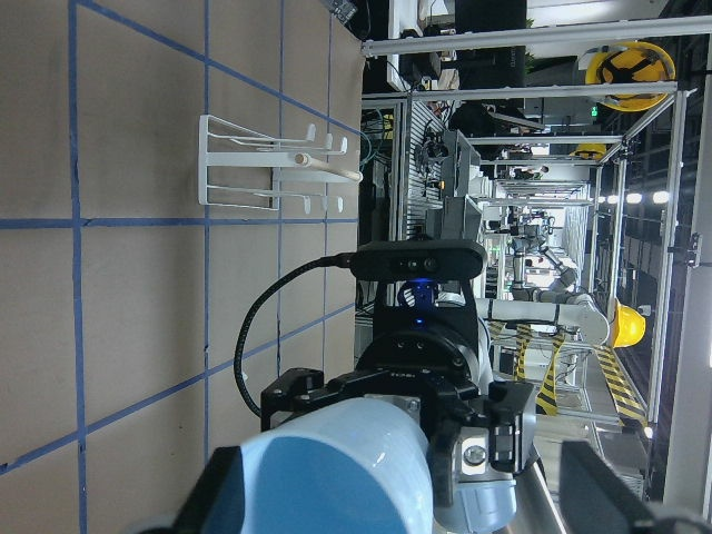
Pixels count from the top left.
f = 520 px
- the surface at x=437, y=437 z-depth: 0.208 m
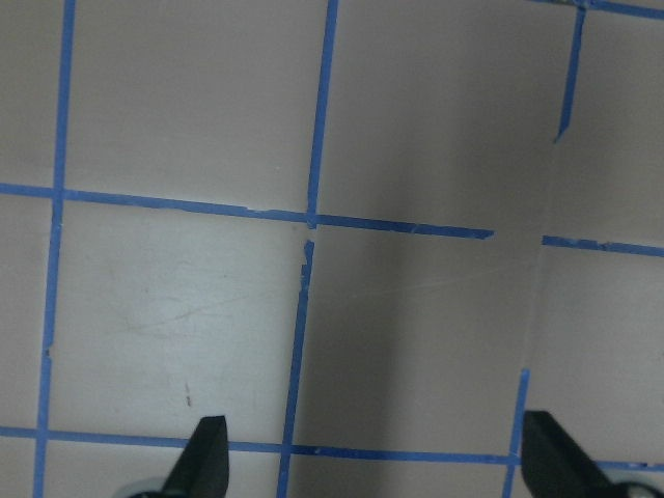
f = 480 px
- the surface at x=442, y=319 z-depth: 0.490 m
